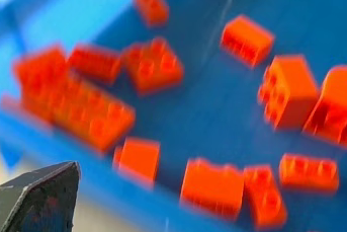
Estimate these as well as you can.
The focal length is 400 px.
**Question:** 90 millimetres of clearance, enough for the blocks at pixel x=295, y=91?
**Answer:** yes

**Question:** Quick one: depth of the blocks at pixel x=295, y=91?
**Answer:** 218 millimetres

